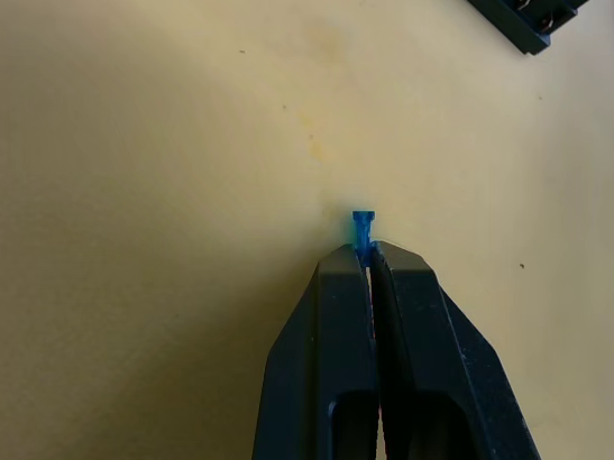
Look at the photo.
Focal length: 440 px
Question: Depth to the surface at 225,334, please. Report lengths in centimetres.
Answer: 8.2

Question: Depth to the surface at 496,14, please. Report lengths in centimetres.
Answer: 16.5

Question: Give a pixel on the blue fuse, and its distance along the optical axis in centimetres.
Answer: 364,228, 10.1 centimetres

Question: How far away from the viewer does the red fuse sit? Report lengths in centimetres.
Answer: No red fuse in view

